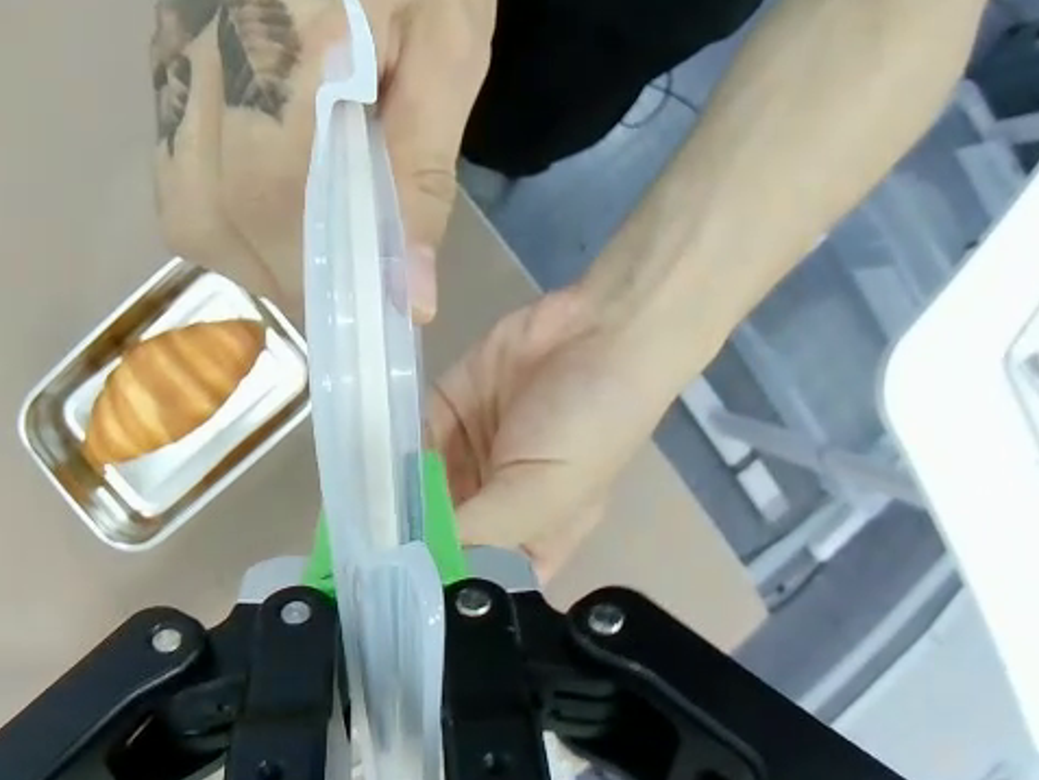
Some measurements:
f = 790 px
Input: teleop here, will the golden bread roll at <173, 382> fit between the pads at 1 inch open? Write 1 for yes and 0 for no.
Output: 0
